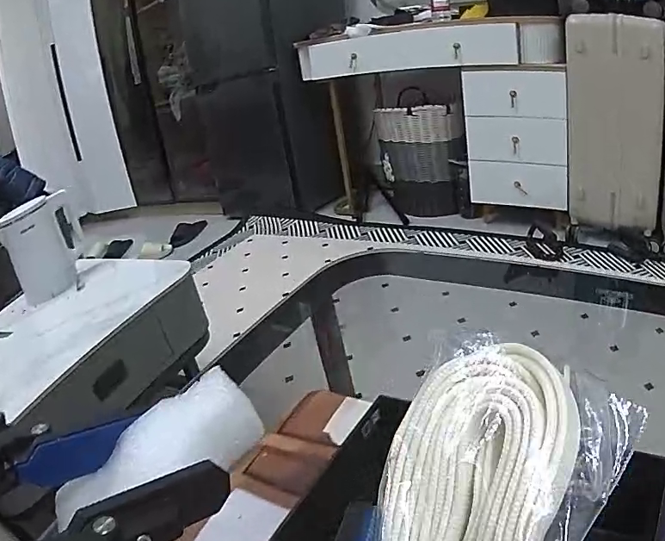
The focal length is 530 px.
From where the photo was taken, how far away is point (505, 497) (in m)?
0.090

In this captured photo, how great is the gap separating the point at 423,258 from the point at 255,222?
1705 mm

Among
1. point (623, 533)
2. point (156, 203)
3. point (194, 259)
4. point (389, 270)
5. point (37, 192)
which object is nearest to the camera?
point (623, 533)

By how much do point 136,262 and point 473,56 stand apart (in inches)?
44.89

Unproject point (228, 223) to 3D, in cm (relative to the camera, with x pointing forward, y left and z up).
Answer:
(241.9, 48.4, 22.7)

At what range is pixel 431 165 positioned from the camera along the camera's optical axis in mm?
1882

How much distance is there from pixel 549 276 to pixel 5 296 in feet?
5.303

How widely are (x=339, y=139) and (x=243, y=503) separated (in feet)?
6.186

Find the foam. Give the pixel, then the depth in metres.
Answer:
(187, 430), 0.164 metres

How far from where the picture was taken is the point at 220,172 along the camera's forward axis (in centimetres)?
240.5

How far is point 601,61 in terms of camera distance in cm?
130.4

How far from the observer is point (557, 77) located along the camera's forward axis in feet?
4.670

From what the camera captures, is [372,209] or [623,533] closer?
[623,533]

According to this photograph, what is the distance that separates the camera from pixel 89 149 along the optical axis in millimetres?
2997

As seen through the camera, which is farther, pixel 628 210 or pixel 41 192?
pixel 41 192

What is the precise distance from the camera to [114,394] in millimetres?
873

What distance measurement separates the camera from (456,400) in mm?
115

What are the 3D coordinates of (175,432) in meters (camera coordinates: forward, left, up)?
(0.165, 0.054, -0.050)
